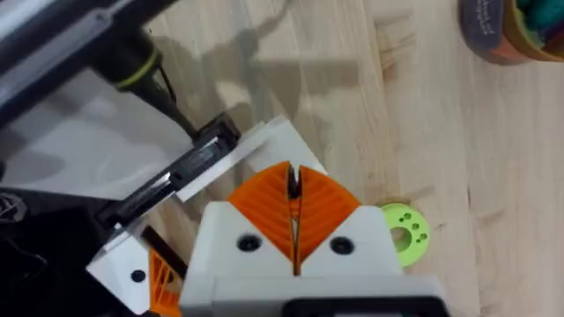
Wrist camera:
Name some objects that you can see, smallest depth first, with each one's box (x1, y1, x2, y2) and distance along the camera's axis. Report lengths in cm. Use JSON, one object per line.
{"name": "cylindrical container", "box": [460, 0, 564, 64], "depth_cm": 31.5}
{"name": "lime green plastic disc", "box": [381, 203, 430, 267], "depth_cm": 41.8}

